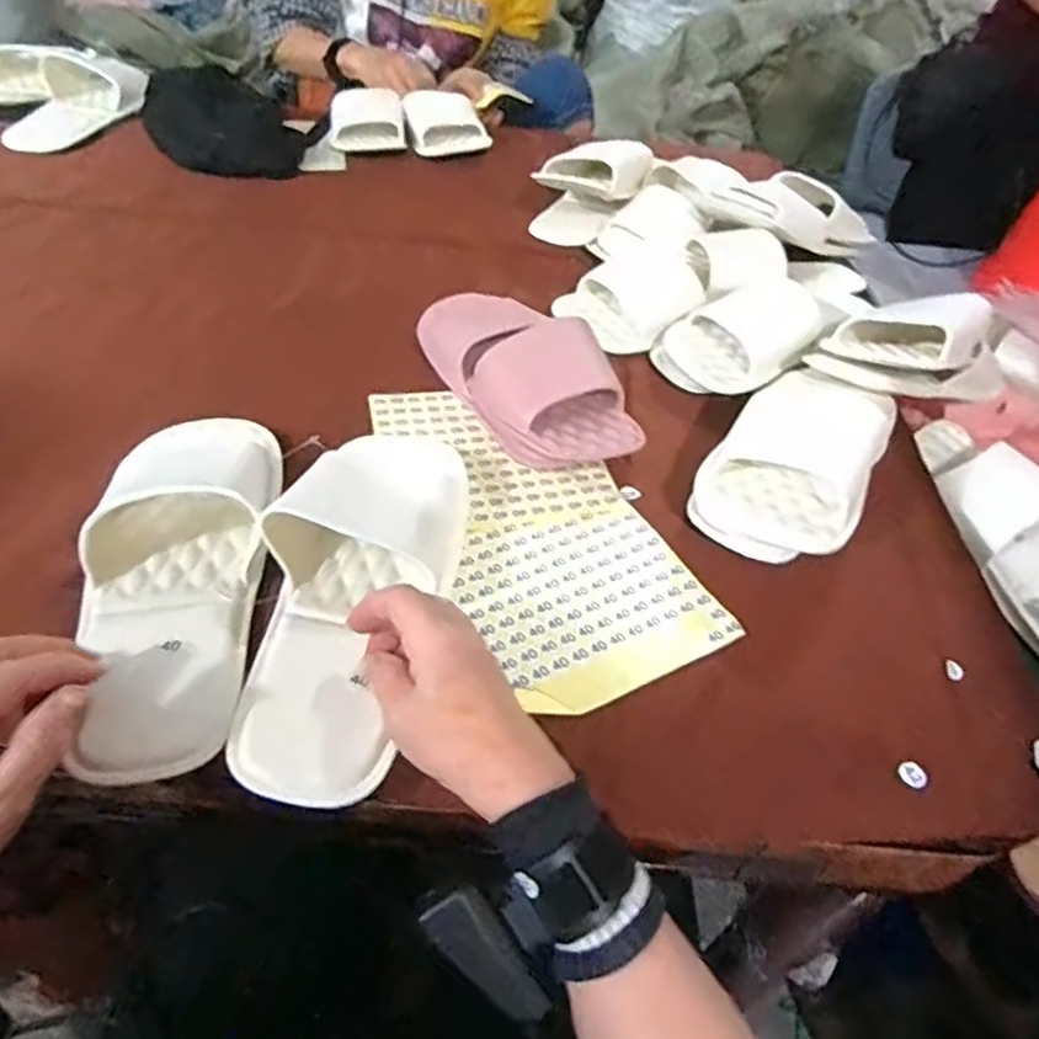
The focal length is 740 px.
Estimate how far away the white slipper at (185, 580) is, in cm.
44.5
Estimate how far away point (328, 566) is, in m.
0.428
